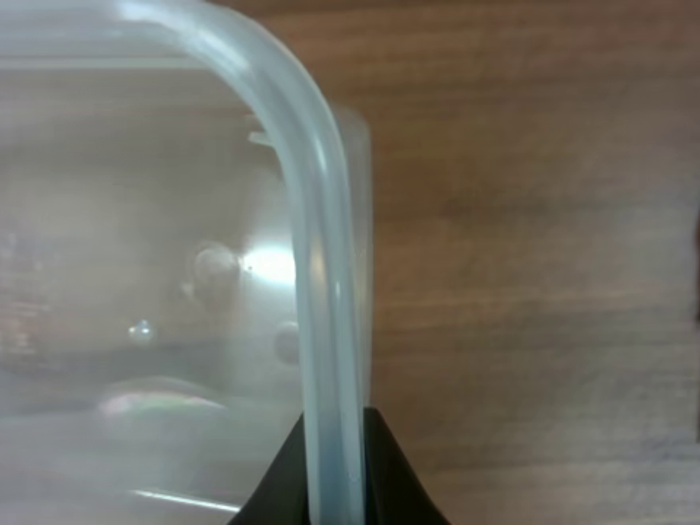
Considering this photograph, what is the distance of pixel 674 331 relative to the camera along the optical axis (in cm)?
24.2

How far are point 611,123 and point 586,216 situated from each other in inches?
1.85

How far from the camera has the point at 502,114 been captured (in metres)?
0.231

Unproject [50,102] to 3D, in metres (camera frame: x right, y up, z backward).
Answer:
(-0.119, 0.063, -0.185)

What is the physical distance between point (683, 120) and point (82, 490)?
32.7 centimetres

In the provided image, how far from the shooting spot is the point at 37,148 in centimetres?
18.8

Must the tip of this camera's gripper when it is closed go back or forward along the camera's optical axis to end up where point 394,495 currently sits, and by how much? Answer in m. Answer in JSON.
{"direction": "back", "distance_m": 0.034}

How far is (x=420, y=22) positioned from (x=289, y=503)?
0.226 meters

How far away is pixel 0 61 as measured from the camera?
182 millimetres

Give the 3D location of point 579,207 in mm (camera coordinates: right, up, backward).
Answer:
(114, 27, -236)

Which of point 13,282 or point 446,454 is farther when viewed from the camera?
point 446,454

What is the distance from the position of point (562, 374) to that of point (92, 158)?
24.1 cm

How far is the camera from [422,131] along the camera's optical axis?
0.231 meters

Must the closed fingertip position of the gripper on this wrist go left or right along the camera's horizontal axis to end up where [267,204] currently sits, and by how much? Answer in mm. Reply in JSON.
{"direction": "left", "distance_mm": 33}

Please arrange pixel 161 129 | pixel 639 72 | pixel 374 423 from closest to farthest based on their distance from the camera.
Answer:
pixel 374 423, pixel 161 129, pixel 639 72

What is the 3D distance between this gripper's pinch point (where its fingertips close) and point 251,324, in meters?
0.109

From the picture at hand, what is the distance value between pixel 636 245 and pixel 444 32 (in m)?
0.143

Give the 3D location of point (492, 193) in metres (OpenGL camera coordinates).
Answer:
(0.070, 0.034, -0.234)

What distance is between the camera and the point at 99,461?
0.198 meters

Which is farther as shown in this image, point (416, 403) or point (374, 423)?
point (416, 403)

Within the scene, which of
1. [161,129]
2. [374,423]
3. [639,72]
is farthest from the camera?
[639,72]

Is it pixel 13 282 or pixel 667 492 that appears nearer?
pixel 13 282

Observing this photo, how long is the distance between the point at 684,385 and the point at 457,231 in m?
0.145

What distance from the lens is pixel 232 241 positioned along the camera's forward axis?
194 millimetres

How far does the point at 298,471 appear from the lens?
6.7 cm

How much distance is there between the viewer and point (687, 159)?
234mm

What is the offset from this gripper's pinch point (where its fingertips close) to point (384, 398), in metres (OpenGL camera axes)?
(0.019, -0.036, -0.147)
